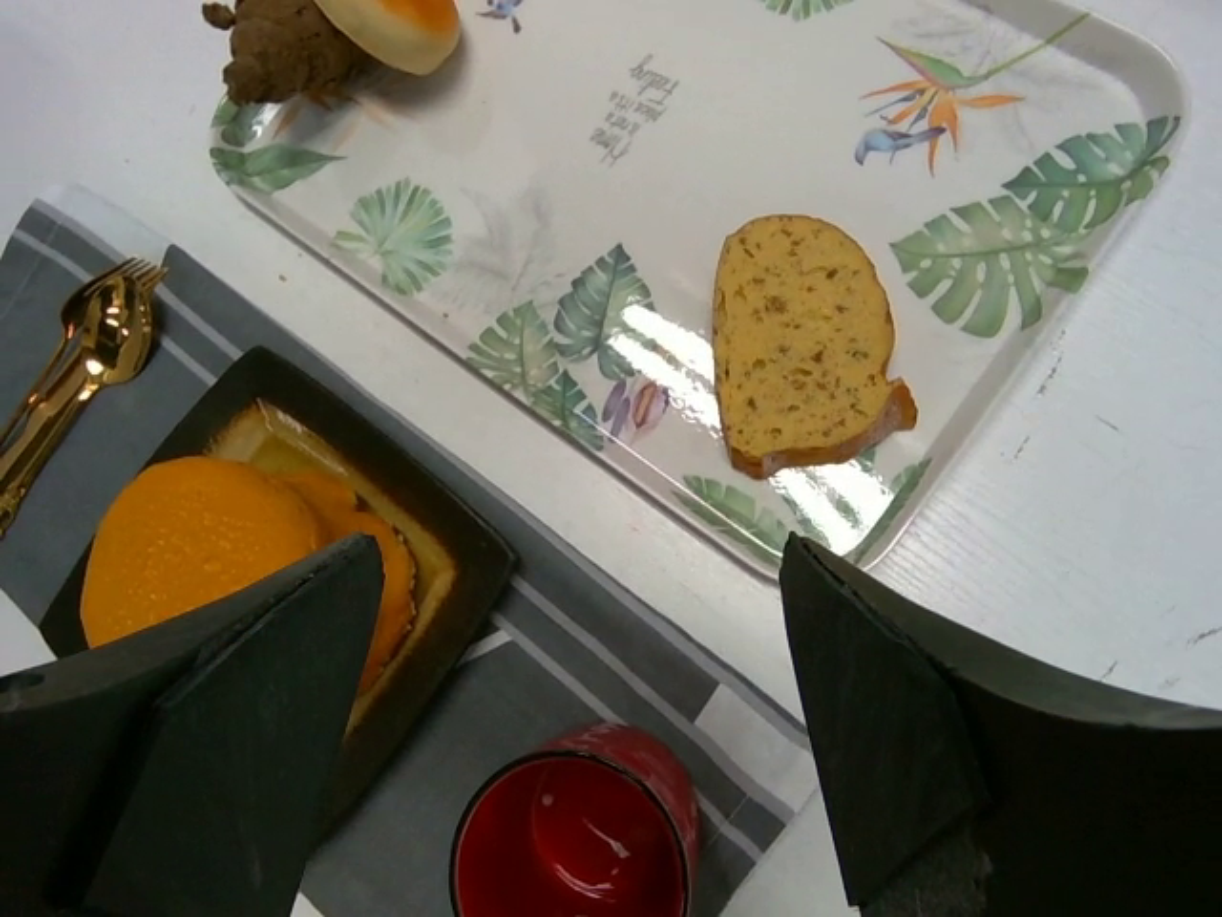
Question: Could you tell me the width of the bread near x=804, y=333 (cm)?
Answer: I'd put it at 8.0 cm.

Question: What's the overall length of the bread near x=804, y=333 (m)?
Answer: I make the bread near x=804, y=333 about 0.118 m.

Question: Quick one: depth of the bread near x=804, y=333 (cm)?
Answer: Maybe 33.7 cm.

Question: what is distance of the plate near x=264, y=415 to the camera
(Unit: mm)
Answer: About 394 mm.

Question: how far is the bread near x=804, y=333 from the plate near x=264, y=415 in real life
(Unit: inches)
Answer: That's roughly 11.0 in.

